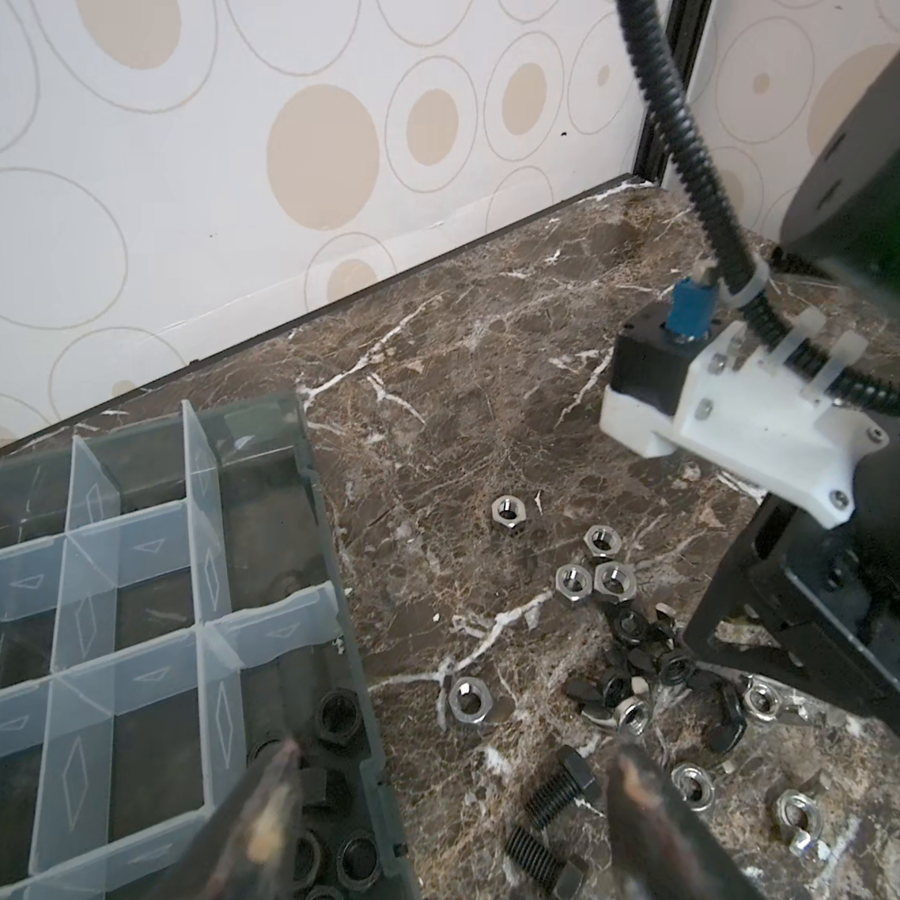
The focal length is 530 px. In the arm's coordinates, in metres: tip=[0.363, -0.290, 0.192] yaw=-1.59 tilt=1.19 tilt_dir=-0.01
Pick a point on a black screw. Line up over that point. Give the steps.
Black screw: at (571, 782)
Going straight down, the gripper lands at: (459, 887)
Error right in the image ≈ 0.051 m
Error up in the image ≈ 0.034 m
Image right, in the arm's axes = (cos(yaw), sin(yaw)) = (cos(-1.59), sin(-1.59)) = (-0.019, -1.000)
Image up, in the arm's axes = (-sin(yaw), cos(yaw)) = (1.000, -0.019)
Move = error right × image right + error up × image up = 0.051 × (-0.019, -1.000) + 0.034 × (1.000, -0.019) = (0.033, -0.052) m
Target = tip + move = (0.363, -0.290) + (0.033, -0.052) = (0.396, -0.342) m
Length of the move = √(0.033² + (-0.052)²) = 0.062 m
Lined up before moving (within 0.02 m)? 0.062 ≥ 0.02, so no
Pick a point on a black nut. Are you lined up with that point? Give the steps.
Black nut: at (339, 713)
Going straight down, the gripper lands at: (459, 887)
Error right in the image ≈ -0.058 m
Error up in the image ≈ 0.065 m
Image right, in the arm's axes = (cos(yaw), sin(yaw)) = (cos(-1.59), sin(-1.59)) = (-0.019, -1.000)
Image up, in the arm's axes = (-sin(yaw), cos(yaw)) = (1.000, -0.019)
Move = error right × image right + error up × image up = -0.058 × (-0.019, -1.000) + 0.065 × (1.000, -0.019) = (0.066, 0.057) m
Target = tip + move = (0.363, -0.290) + (0.066, 0.057) = (0.429, -0.233) m
Length of the move = √(0.066² + 0.057²) = 0.087 m
Lined up (within 0.02 m)? 0.087 ≥ 0.02, so no
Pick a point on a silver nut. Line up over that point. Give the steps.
Silver nut: at (613, 575)
Going straight down, the gripper lands at: (459, 887)
Error right in the image ≈ 0.093 m
Error up in the image ≈ 0.141 m
Image right, in the arm's axes = (cos(yaw), sin(yaw)) = (cos(-1.59), sin(-1.59)) = (-0.019, -1.000)
Image up, in the arm's axes = (-sin(yaw), cos(yaw)) = (1.000, -0.019)
Move = error right × image right + error up × image up = 0.093 × (-0.019, -1.000) + 0.141 × (1.000, -0.019) = (0.139, -0.096) m
Target = tip + move = (0.363, -0.290) + (0.139, -0.096) = (0.502, -0.386) m
Length of the move = √(0.139² + (-0.096)²) = 0.169 m
Lined up before moving (within 0.02 m)? 0.169 ≥ 0.02, so no
